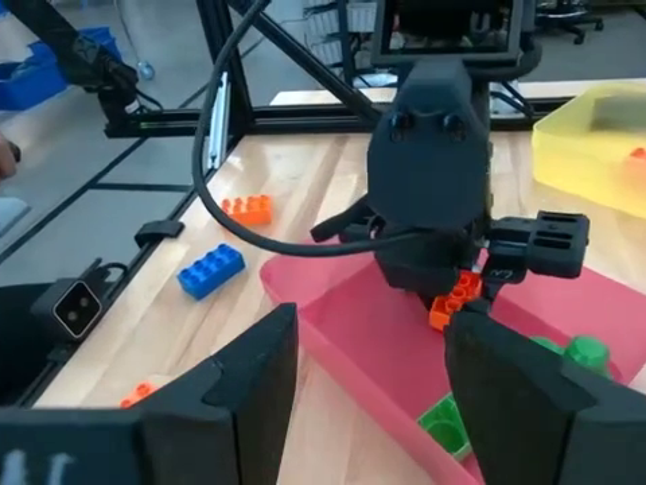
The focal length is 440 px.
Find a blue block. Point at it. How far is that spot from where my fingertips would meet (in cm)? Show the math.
Where the fingertips would meet: pixel (368, 319), depth ≈ 10.9 cm
Blue block: pixel (203, 276), depth ≈ 44.9 cm
Forward = object depth − fingertip depth = 44.9 − 10.9 = 34.0 cm
Right of the fingertips ≈ -13.7 cm
Down from the fingertips ≈ 1.4 cm
Total distance = √(forward² + right² + down²) = √(34.0² + (-13.7)² + 1.4²) = 36.7 cm
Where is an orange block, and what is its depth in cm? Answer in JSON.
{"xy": [469, 290], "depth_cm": 34.3}
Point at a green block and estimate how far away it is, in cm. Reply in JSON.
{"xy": [439, 419], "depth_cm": 28.1}
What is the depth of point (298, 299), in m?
0.42
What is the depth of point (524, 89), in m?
0.74
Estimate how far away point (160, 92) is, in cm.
328.6
